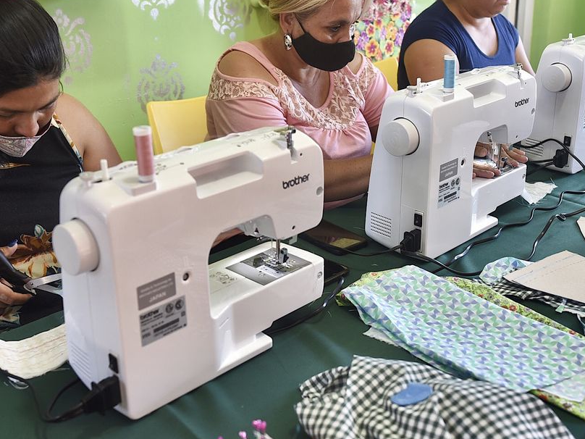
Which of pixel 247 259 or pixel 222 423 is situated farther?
pixel 247 259

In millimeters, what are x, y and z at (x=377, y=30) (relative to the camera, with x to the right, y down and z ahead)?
(395, -876, 3262)

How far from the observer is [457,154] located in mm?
1447

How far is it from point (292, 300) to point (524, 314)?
15.5 inches

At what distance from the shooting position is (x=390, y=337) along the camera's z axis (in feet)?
3.85

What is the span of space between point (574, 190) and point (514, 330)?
79cm

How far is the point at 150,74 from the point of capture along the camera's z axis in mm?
2568

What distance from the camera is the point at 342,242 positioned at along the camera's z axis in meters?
1.53

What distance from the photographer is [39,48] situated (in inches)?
51.5

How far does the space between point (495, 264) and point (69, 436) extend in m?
0.85

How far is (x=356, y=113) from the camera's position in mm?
2075

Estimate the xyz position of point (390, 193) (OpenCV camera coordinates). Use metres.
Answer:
(0.20, -0.06, 1.47)

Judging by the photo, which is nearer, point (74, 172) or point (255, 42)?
point (74, 172)

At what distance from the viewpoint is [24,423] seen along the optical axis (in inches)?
39.6

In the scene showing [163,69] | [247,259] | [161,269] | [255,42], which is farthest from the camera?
[163,69]

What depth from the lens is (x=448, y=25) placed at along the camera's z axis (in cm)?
220

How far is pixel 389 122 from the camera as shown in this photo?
1427 mm

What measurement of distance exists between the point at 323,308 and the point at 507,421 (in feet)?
1.53

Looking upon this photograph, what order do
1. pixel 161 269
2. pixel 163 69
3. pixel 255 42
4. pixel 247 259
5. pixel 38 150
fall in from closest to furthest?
1. pixel 161 269
2. pixel 247 259
3. pixel 38 150
4. pixel 255 42
5. pixel 163 69

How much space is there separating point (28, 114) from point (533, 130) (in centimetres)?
131

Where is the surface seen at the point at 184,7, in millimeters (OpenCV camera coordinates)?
(-402, -787, 2604)

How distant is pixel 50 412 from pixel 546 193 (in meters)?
1.30

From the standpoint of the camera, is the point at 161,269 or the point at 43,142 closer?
the point at 161,269
